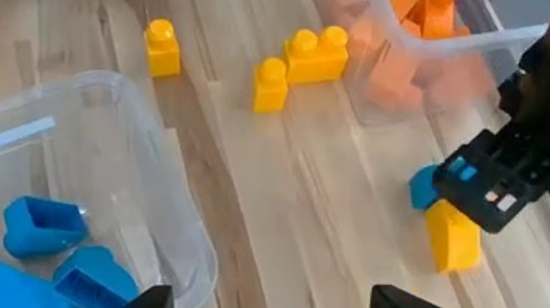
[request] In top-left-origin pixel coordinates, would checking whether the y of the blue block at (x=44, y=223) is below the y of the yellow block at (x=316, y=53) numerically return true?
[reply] no
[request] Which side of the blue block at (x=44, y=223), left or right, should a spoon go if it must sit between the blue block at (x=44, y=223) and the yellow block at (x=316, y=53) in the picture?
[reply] right
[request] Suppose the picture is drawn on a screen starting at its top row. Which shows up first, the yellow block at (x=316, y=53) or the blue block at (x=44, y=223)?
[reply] the yellow block
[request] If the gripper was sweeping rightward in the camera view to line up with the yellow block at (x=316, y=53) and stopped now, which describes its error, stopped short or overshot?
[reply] stopped short
